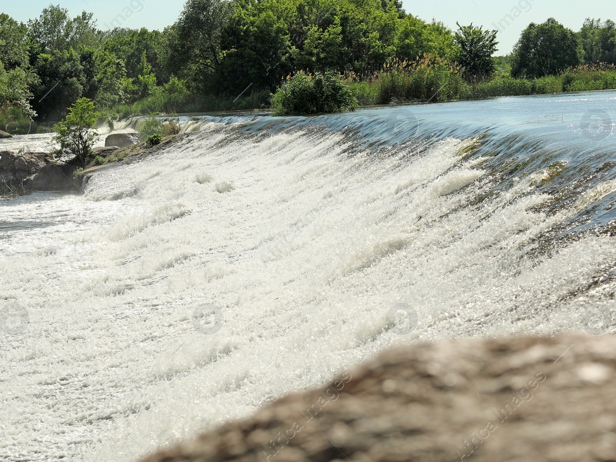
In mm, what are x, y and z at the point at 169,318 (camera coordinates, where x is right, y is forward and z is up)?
(-1260, 5206, -790)

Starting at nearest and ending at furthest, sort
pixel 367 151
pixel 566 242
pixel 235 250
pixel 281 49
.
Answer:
pixel 566 242, pixel 235 250, pixel 367 151, pixel 281 49

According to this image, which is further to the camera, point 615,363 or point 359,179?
point 359,179

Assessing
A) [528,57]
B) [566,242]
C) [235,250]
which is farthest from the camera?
[528,57]

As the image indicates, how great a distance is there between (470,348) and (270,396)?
117cm

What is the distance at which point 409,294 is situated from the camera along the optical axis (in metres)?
4.16

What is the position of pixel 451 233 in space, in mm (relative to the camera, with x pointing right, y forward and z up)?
(1249, 4987, -22)

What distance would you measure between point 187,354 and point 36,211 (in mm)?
7699

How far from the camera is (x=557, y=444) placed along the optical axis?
2.18m

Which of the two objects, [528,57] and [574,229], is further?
[528,57]

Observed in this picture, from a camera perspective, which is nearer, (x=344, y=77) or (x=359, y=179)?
(x=359, y=179)

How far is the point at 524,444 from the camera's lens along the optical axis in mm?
2245

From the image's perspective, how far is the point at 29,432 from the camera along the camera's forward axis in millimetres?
3736

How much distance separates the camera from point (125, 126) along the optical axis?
27683 millimetres

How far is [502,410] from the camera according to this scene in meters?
2.46

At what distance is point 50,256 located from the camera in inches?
287

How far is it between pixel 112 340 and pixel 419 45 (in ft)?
119

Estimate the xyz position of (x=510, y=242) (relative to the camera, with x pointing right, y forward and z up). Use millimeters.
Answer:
(1528, 4325, -85)

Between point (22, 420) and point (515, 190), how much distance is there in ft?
14.5

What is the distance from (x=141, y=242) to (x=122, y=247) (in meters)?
0.26

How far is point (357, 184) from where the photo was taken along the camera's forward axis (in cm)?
792

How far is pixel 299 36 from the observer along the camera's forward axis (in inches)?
1370

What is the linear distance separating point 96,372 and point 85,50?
4077 centimetres
